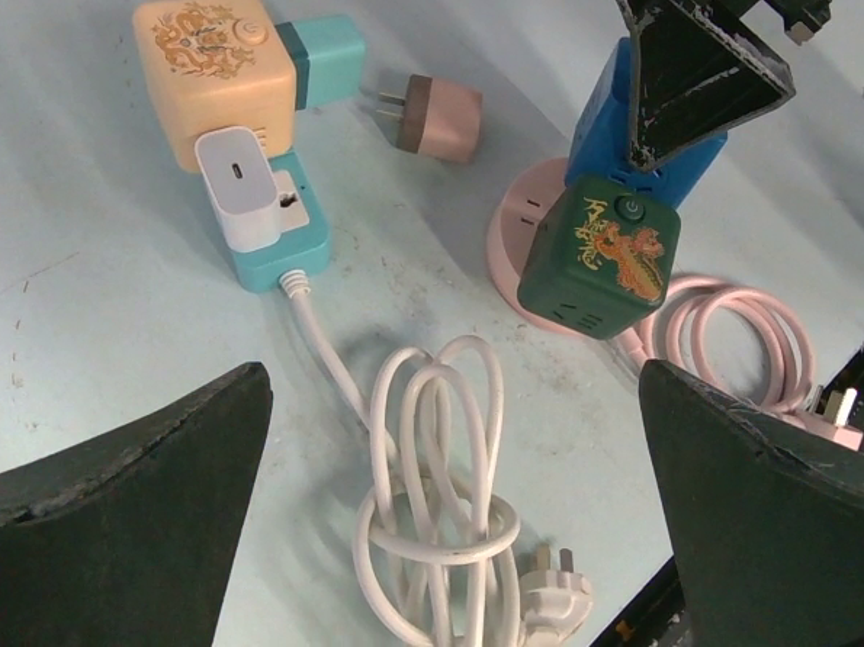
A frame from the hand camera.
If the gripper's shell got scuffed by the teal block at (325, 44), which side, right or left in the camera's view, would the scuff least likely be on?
Right.
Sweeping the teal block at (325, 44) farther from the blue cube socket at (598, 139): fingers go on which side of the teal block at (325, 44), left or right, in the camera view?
Right.
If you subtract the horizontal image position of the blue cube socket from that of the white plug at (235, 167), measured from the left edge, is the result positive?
No.
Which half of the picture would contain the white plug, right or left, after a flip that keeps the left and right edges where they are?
Left.
